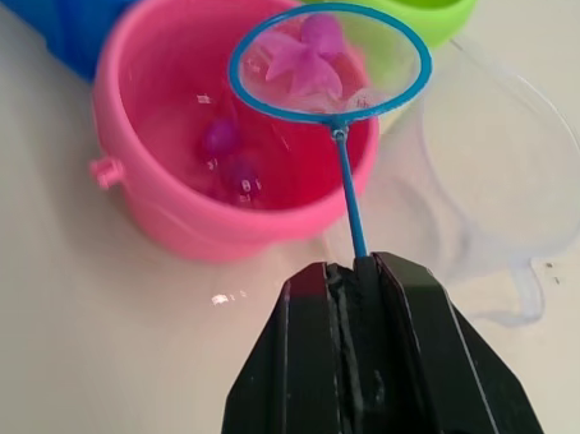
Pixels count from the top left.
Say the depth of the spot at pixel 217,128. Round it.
26 centimetres
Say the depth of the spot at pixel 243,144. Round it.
26 centimetres
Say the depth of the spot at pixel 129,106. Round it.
23 centimetres
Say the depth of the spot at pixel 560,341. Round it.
30 centimetres
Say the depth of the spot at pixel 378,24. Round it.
20 centimetres
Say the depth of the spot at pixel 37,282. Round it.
22 centimetres
